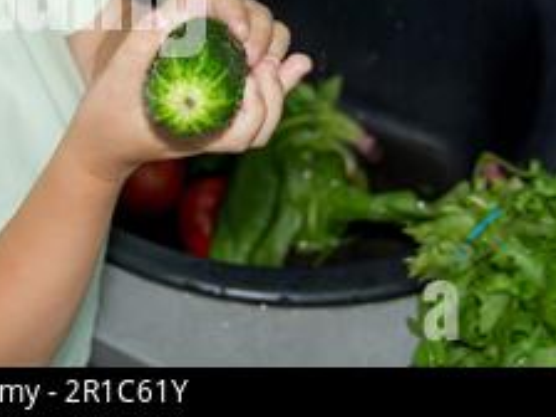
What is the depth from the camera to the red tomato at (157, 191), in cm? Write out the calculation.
Edges: (123, 188), (183, 188)
True span parallel to the image plane ≈ 5.8 cm
Span in the image = 183 - 123 = 60 px
Focal length ≈ 1450 px
Distance = focal length · true span / span in the image = 1450 · 5.8 / 60 = 140.2 cm
